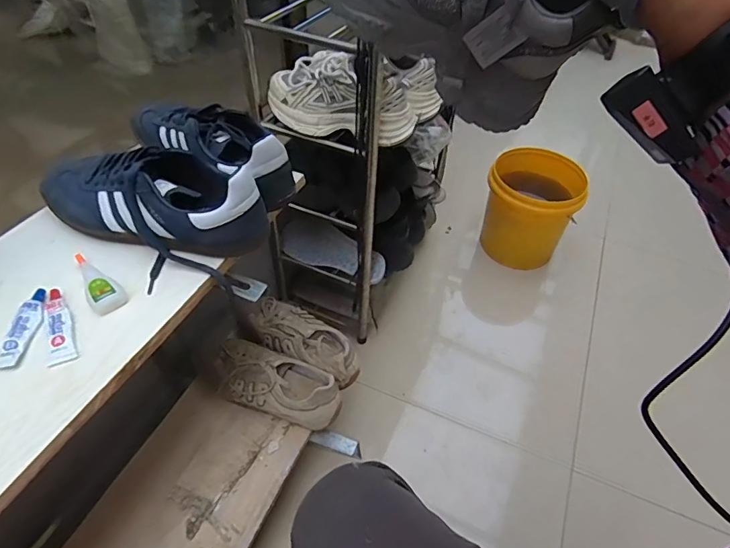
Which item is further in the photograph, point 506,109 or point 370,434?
point 370,434

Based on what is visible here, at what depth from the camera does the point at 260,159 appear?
0.541m

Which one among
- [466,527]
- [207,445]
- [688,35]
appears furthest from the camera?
[466,527]

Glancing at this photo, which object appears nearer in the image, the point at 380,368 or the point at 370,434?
the point at 370,434

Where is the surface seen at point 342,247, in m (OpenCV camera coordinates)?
(-0.047, -0.058, 1.025)

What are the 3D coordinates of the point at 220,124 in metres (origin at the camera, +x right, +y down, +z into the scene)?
(-0.181, -0.189, 0.597)

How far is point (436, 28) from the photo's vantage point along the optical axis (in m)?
0.351

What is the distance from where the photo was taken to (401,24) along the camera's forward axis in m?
0.359

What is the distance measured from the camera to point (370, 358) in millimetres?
1138

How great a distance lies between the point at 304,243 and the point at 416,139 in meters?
0.339

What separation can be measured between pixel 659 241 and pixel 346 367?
107.1 centimetres

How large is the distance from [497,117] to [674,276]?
1161 millimetres

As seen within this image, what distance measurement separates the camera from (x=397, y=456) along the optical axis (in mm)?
952

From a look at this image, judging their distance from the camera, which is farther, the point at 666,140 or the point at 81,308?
the point at 81,308

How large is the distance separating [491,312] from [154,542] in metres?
1.153

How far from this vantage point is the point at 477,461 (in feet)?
3.086

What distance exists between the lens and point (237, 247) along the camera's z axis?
0.545m

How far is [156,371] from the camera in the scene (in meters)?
0.835

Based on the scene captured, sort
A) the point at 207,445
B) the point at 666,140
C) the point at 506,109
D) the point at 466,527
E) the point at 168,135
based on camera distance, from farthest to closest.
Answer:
the point at 466,527
the point at 207,445
the point at 168,135
the point at 506,109
the point at 666,140

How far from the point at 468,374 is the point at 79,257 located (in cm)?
83.0

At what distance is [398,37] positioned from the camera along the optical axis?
0.368 meters

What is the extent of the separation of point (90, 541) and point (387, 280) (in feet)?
2.485

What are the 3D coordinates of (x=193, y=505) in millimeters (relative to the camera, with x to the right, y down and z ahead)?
(-260, 352, 724)
